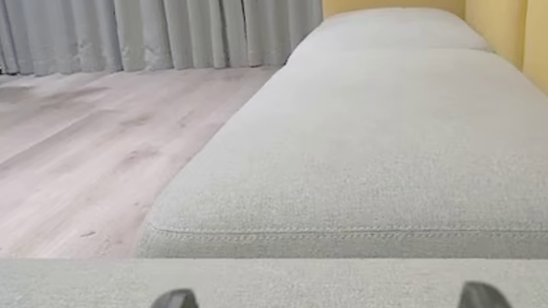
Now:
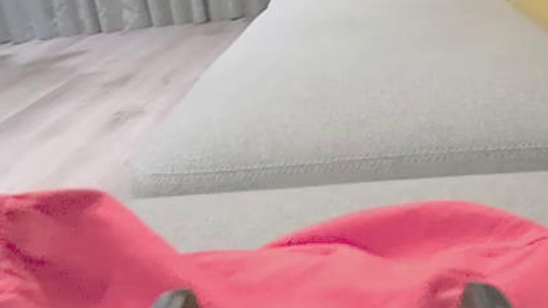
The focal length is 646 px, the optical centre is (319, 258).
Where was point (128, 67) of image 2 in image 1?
[146, 107]
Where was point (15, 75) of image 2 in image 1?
[34, 107]
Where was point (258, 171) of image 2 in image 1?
[270, 235]
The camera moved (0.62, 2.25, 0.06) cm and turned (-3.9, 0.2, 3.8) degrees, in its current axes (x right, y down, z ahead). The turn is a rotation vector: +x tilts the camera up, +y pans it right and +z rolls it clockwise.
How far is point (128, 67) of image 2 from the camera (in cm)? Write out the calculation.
Same point in image 1: (146, 107)
Lens distortion: small
Without the rotation = (146, 107) rotated by (3.9, -0.2, -3.8) degrees = (129, 72)
Parallax in y = 72 − 67 = 5 px, too small to triangulate
Estimated depth ≈ 273.2 cm
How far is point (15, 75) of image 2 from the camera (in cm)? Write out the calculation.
Same point in image 1: (34, 107)
Lens distortion: small
Without the rotation = (34, 107) rotated by (3.9, -0.2, -3.8) degrees = (15, 79)
Parallax in y = 79 − 75 = 4 px, too small to triangulate
Estimated depth ≈ 288.8 cm
